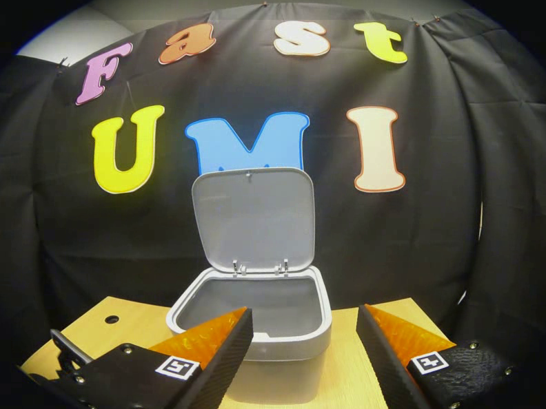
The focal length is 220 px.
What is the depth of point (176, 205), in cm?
55.6
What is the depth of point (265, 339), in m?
0.193
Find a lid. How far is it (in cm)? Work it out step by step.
Pixel: (251, 203)
Edges: (197, 222), (314, 218)
Size in the image = sqrt((314 - 197)^2 + (222 - 218)^2) = 117 px
True size: about 19.1 cm
Depth = focal length * true size / size in the image = 220 * 19.1 / 117 = 35.9 cm
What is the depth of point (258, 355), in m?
0.195
